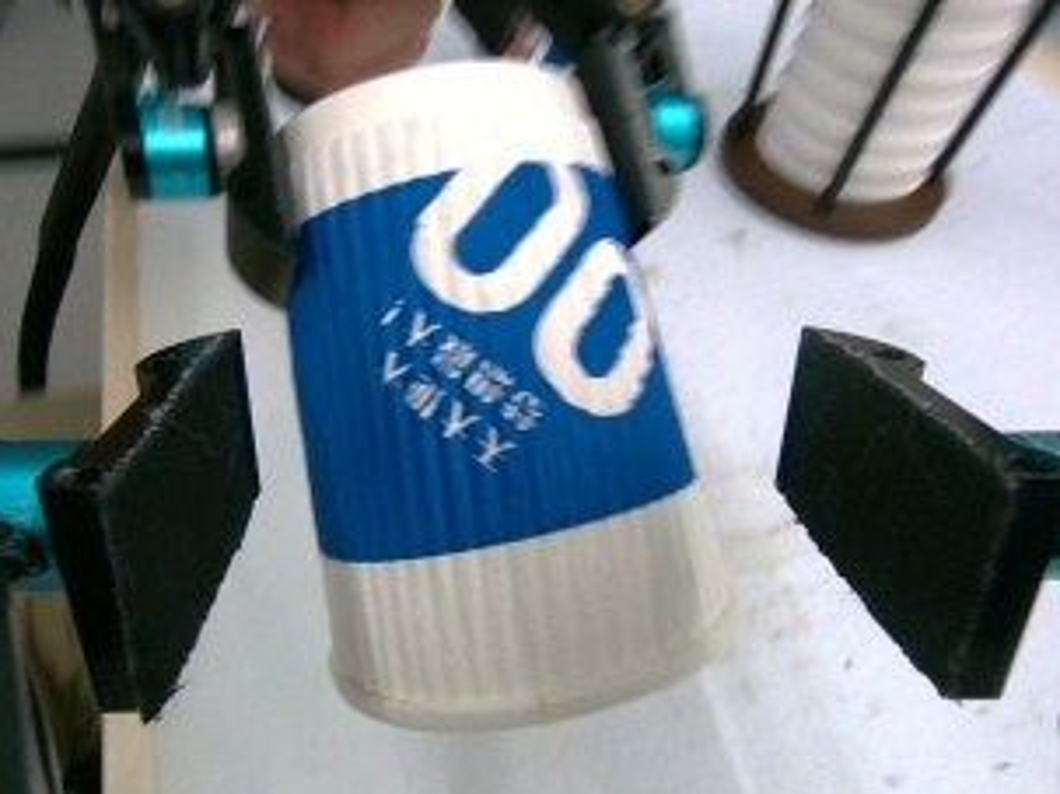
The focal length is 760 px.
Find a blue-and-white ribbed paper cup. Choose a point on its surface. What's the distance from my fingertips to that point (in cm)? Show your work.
Where the fingertips would meet: pixel (518, 463), depth ~ 11.2 cm
Blue-and-white ribbed paper cup: pixel (526, 575), depth ~ 10.8 cm
Forward = object depth - fingertip depth = 10.8 - 11.2 = -0.4 cm
Right of the fingertips ~ 0.1 cm
Down from the fingertips ~ 1.6 cm
Straight-line distance = sqrt(forward**2 + right**2 + down**2) = sqrt((-0.4)**2 + 0.1**2 + 1.6**2) = 1.7 cm
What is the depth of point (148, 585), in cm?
7.7
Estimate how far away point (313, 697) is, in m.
0.214
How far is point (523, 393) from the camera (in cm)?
10.7
